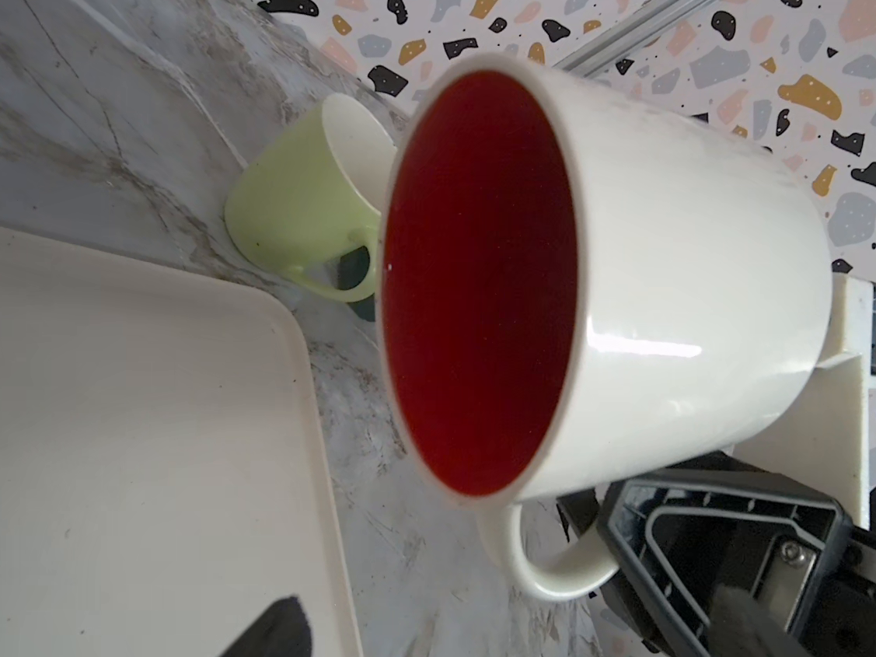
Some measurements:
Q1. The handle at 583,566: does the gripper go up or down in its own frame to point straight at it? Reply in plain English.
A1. It's down.

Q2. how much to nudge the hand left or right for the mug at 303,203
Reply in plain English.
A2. It comes to 125 millimetres left.

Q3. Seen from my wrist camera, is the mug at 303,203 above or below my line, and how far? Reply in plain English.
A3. Target offset 8 millimetres up.

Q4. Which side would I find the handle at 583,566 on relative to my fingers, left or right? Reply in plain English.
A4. I'm going with right.

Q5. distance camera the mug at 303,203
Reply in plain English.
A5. Looks like 310 millimetres.

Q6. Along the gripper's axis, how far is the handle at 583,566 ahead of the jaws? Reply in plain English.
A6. Looks like 33 millimetres.

